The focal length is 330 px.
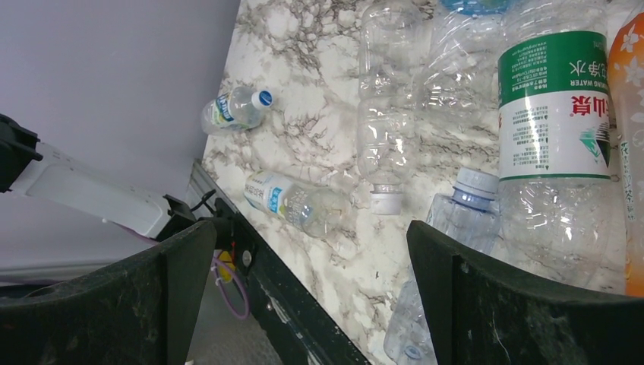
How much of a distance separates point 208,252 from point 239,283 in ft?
1.583

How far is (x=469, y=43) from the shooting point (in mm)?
311

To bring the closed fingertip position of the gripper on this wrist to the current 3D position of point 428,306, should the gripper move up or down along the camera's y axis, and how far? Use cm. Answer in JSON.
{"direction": "down", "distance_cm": 2.7}

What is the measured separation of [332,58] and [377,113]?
0.130m

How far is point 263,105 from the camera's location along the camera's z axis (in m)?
0.537

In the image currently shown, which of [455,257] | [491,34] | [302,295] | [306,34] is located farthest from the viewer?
[306,34]

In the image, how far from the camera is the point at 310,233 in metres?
0.391

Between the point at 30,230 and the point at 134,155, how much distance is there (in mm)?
260

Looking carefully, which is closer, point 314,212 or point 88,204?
point 314,212

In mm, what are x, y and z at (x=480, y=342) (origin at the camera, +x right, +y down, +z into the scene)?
(40, 40, 83)

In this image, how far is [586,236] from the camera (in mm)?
234

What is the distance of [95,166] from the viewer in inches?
28.46

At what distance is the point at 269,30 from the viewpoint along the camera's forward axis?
609 millimetres

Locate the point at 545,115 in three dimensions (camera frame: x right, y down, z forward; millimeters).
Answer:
(138, -43, 204)

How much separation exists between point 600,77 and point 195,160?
0.819 meters

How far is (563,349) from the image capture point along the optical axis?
2.27 inches

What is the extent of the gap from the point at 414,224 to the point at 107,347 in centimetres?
11.4

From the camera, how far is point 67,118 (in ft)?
2.162

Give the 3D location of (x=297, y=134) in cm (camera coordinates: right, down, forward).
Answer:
(-4.3, -7.9, 51.6)

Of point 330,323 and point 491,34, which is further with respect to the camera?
point 330,323

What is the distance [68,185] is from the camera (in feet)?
1.401

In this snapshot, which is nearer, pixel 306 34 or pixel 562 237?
pixel 562 237

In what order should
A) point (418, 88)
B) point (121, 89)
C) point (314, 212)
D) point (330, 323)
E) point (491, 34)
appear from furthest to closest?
1. point (121, 89)
2. point (330, 323)
3. point (314, 212)
4. point (418, 88)
5. point (491, 34)

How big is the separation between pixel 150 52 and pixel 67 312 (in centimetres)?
77.3

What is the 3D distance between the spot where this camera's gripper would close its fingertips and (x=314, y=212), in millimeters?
234

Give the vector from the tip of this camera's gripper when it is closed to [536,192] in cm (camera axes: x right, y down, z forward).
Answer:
(14.6, -1.3, 6.4)

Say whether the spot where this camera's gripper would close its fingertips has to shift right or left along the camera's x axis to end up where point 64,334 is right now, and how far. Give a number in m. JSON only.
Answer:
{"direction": "left", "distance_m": 0.042}
